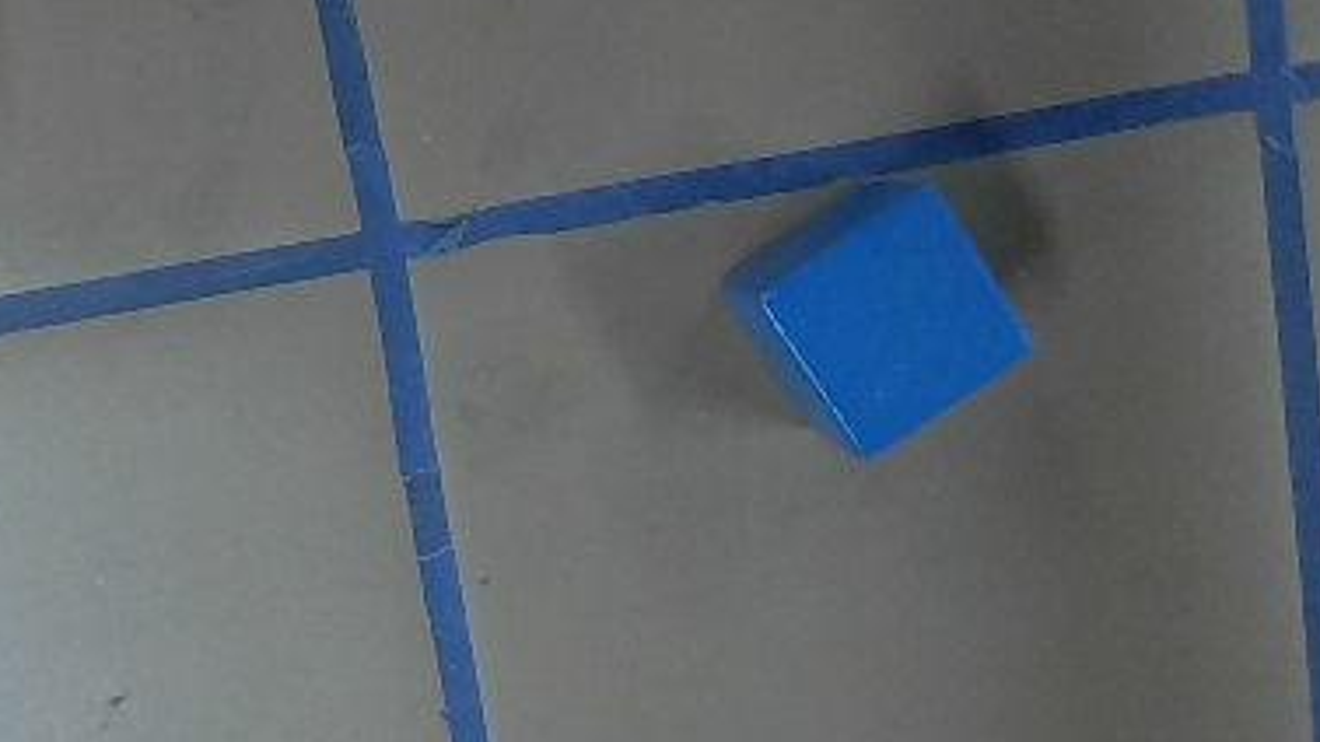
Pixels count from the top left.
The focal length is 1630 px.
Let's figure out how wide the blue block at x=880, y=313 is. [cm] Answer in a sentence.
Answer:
To fit around the blue block at x=880, y=313, the fingers should spread 5.2 cm.
